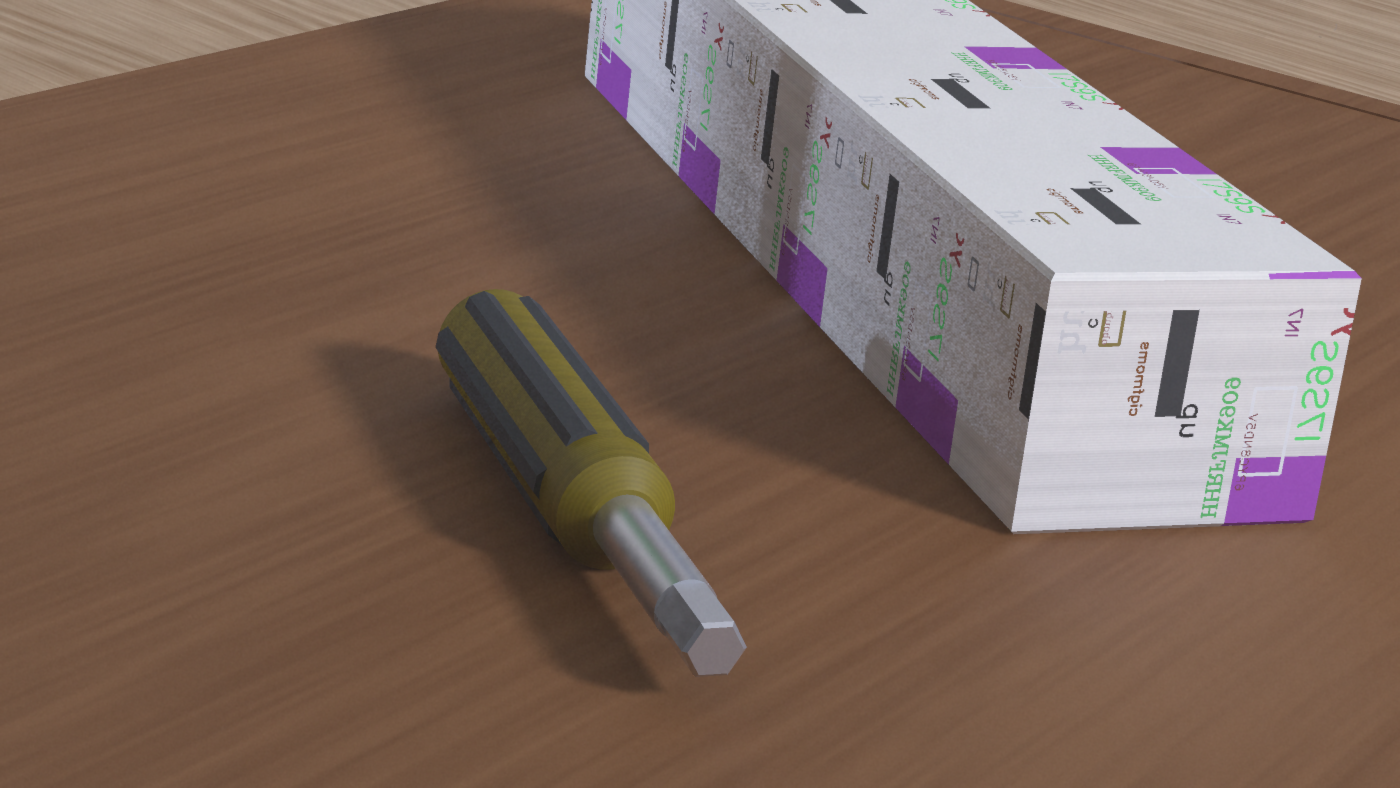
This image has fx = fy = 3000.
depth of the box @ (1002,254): 0.38 metres
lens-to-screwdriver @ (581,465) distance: 0.35 metres
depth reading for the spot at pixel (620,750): 0.32 metres
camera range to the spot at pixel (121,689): 0.32 metres
